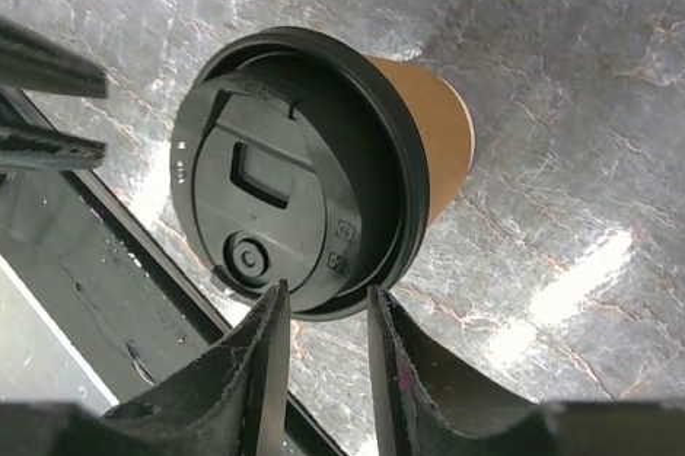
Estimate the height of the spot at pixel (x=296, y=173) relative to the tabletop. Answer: 110mm
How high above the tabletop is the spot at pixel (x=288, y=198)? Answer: 108mm
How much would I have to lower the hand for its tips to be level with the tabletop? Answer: 114mm
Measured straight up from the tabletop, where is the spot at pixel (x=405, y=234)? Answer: 99mm
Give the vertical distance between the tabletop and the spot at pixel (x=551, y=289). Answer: 0mm
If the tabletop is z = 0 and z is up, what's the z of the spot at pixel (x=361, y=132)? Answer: 103mm
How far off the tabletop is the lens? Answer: 229mm
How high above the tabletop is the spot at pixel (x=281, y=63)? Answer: 100mm
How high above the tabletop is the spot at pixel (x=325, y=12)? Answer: 0mm
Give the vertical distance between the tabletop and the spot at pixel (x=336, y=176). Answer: 112mm
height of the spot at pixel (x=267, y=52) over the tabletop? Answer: 95mm
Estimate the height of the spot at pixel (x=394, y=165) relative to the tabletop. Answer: 98mm
